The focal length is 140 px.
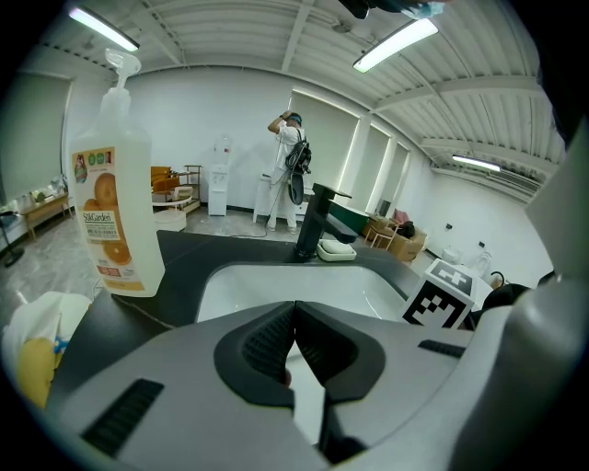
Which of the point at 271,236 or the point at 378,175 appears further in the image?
the point at 378,175

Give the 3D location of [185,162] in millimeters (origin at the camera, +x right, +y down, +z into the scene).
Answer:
(-2063, -1366, 2081)

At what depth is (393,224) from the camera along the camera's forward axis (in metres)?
2.566

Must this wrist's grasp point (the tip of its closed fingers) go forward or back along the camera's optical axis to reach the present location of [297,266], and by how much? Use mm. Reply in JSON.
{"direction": "forward", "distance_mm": 227}

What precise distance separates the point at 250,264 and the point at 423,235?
348.4cm

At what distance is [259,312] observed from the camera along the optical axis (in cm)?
8.2

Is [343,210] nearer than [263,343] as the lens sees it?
No

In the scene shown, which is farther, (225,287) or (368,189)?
(368,189)

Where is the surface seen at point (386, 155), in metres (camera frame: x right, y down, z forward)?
(2.386, -2.032, 2.954)

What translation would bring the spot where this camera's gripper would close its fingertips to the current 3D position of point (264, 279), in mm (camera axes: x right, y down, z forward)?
(-76, 52, 202)

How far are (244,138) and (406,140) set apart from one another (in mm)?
4064

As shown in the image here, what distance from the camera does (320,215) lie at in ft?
1.047

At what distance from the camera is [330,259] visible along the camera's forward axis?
0.373 meters

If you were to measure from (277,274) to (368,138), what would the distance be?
3.811 meters

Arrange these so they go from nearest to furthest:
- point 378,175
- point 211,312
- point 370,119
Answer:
point 211,312
point 370,119
point 378,175

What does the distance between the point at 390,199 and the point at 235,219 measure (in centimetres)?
410.1

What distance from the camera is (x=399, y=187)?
3.315m

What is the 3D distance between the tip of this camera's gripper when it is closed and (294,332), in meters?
0.029

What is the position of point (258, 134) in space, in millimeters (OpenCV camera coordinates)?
(-664, -1842, 2220)

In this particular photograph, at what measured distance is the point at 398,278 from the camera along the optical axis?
0.382 meters

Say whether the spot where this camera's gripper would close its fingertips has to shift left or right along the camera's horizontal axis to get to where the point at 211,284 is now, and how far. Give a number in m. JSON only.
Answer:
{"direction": "left", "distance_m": 0.164}

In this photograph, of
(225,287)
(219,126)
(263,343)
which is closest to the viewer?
(263,343)

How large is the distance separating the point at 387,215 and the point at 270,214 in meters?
3.502

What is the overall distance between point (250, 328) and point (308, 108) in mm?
3377

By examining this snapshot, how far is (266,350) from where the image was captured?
6.8 centimetres

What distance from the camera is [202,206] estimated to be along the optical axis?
8.347 ft

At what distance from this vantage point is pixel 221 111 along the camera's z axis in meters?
1.863
